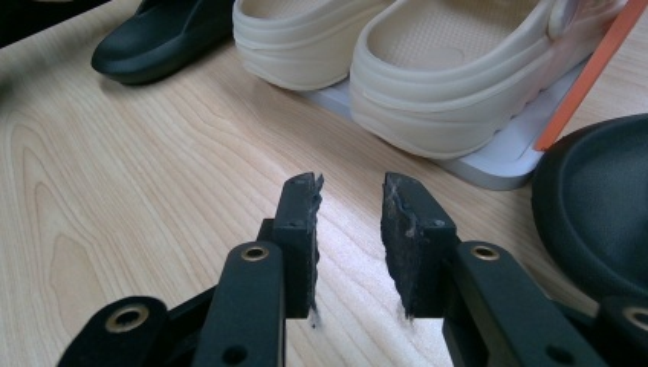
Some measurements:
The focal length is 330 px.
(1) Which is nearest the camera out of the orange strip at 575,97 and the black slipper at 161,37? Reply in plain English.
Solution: The nearer to the camera, of the orange strip at 575,97 and the black slipper at 161,37, is the orange strip.
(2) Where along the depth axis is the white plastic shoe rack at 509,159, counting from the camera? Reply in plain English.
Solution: Looking through the camera, the white plastic shoe rack at 509,159 is about 0.180m away.
